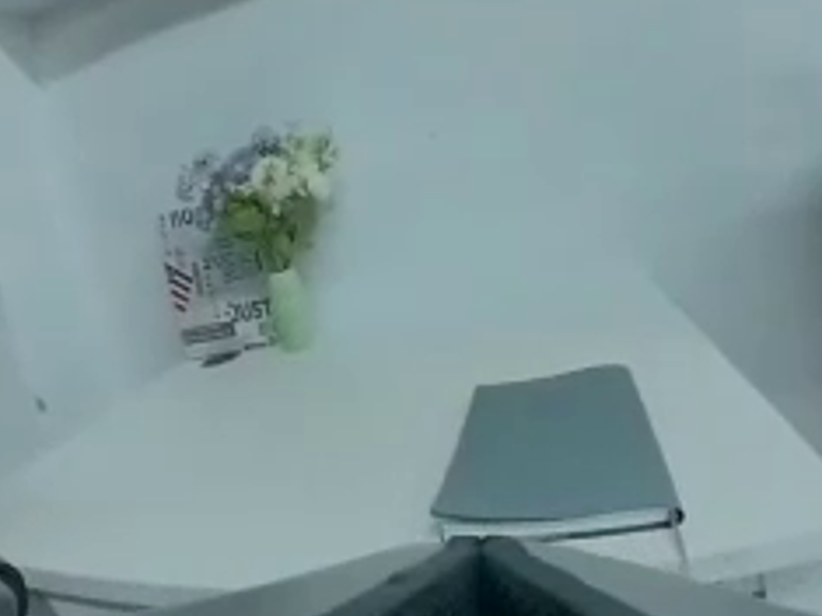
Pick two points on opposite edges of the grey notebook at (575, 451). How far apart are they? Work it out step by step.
Real span ≈ 15.7 cm
Opposite edges: (451, 463), (660, 444)
Span in the image = √((660 - 451)² + (463 - 444)²) = 210 px
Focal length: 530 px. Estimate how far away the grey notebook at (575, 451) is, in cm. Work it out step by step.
Depth = focal length · real span / span in the image = 530 · 15.7 / 210 = 39.6 cm
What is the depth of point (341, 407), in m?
0.57
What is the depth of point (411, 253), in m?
0.85
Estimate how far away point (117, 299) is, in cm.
91.9
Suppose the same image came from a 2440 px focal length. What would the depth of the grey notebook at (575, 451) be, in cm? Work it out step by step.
Depth = focal length · real span / span in the image = 2440 · 15.7 / 210 = 182.4 cm
